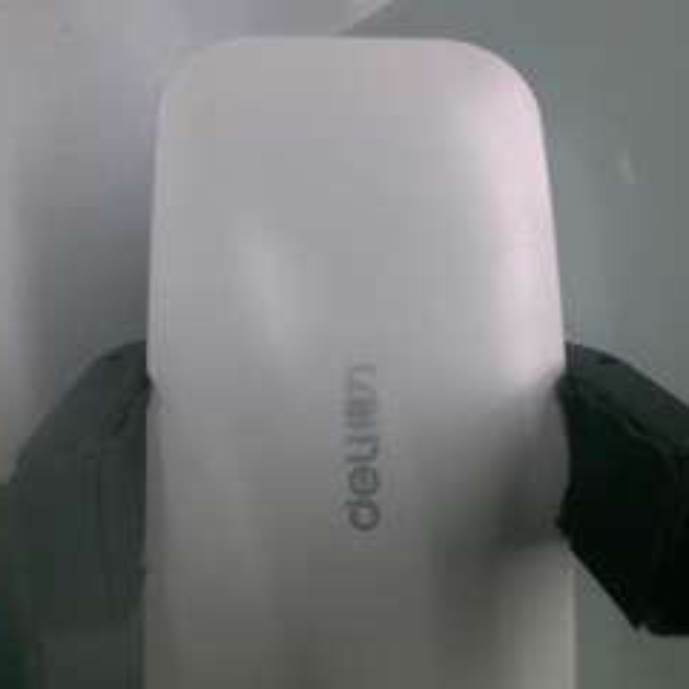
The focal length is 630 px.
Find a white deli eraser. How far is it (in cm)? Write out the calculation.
Pixel: (360, 555)
Endpoints: (150, 363), (561, 363)
Apparent size = 561 - 150 = 411 px
Real size ≈ 5.2 cm
Distance from the camera = focal length × real size / apparent size = 630 × 5.2 / 411 = 8.0 cm
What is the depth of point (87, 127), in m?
0.145
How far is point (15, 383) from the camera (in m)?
0.122
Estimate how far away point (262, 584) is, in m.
0.073
